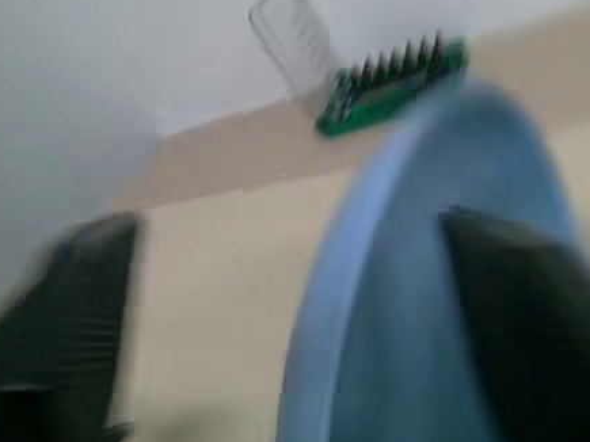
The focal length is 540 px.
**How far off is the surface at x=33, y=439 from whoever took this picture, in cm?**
Measured from the camera, the surface at x=33, y=439 is 6.0 cm away.

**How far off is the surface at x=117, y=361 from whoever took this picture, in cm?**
Measured from the camera, the surface at x=117, y=361 is 7.9 cm away.

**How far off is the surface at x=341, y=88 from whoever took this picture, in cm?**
Measured from the camera, the surface at x=341, y=88 is 61.2 cm away.

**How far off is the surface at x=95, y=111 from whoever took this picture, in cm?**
Measured from the camera, the surface at x=95, y=111 is 84.2 cm away.

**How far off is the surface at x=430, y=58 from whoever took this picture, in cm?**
Measured from the camera, the surface at x=430, y=58 is 55.9 cm away.

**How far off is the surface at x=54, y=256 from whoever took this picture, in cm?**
Measured from the camera, the surface at x=54, y=256 is 7.4 cm away.

